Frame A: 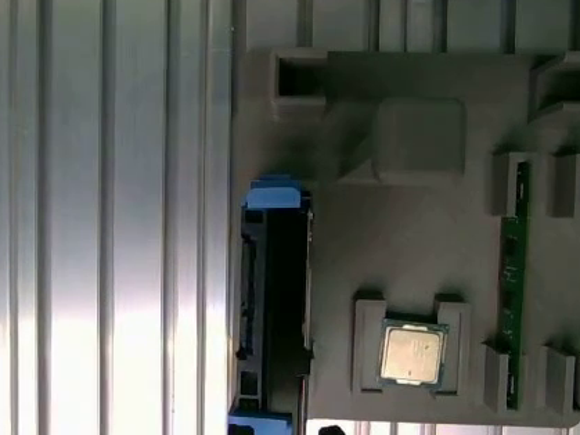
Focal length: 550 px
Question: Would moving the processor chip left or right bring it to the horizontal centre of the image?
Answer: Left.

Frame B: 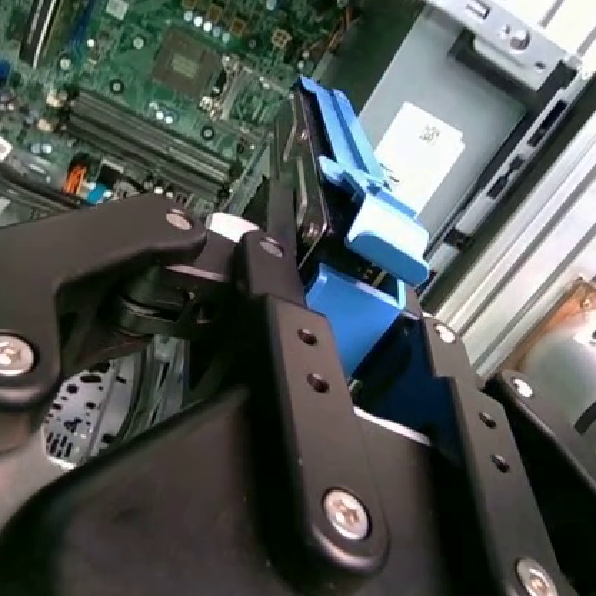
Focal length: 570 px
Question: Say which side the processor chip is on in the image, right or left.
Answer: Left.

